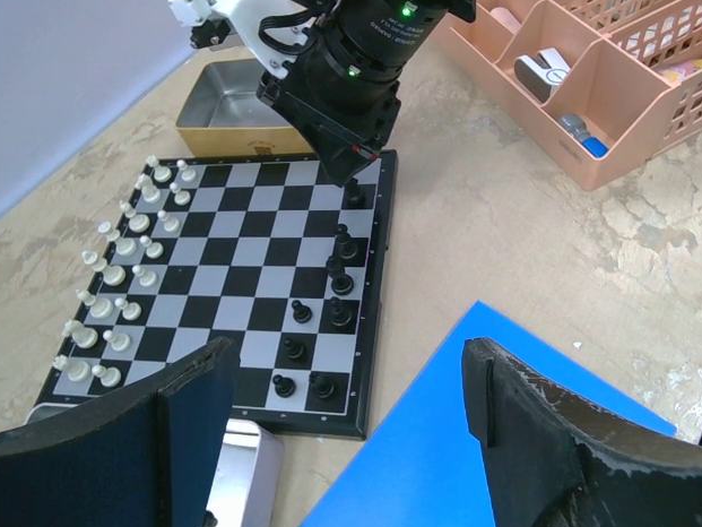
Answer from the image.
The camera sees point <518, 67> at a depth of 47.5 cm.
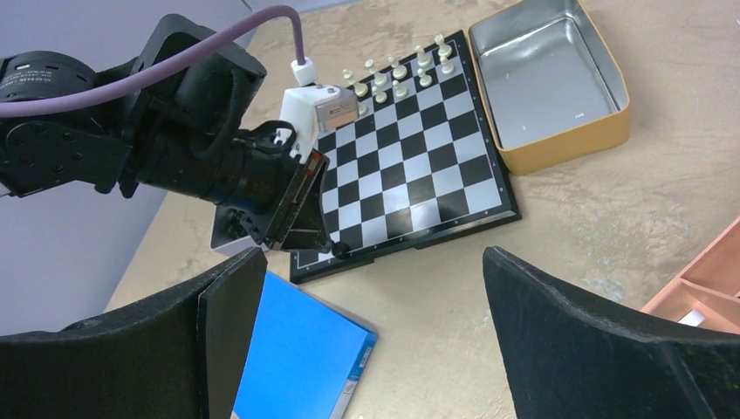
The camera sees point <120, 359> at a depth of 6.6 cm.
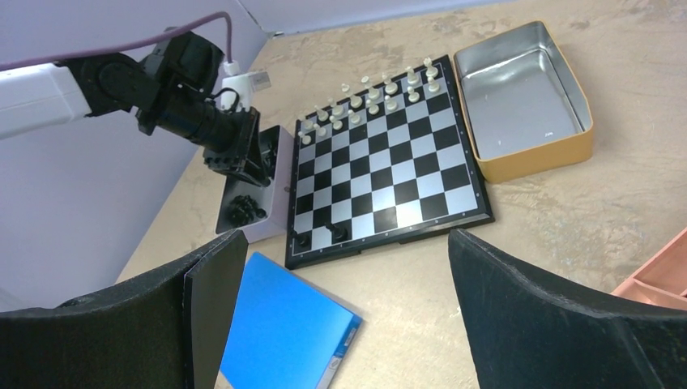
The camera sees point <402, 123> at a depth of 50.6 cm.
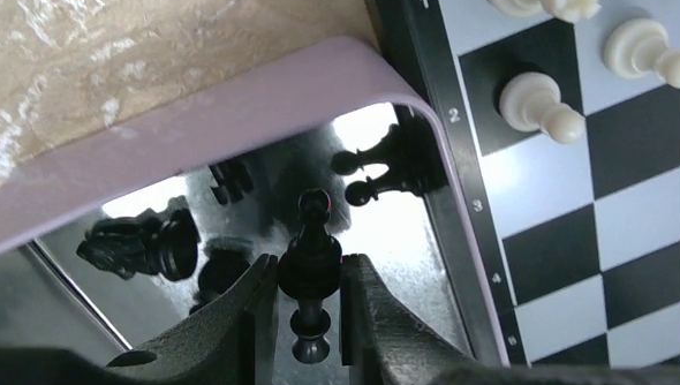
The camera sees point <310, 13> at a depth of 12.9 cm.
